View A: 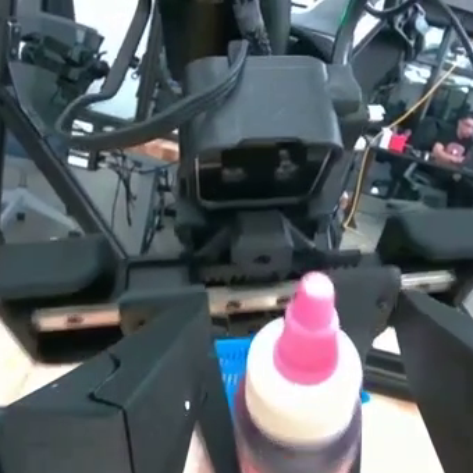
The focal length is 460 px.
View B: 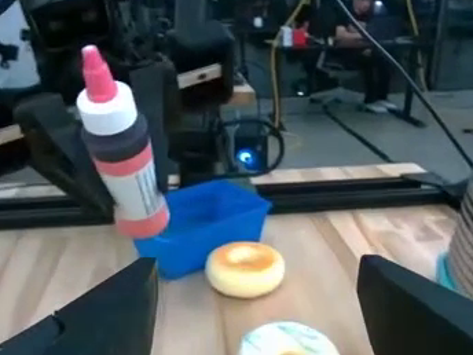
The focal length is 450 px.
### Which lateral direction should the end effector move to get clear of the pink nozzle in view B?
right

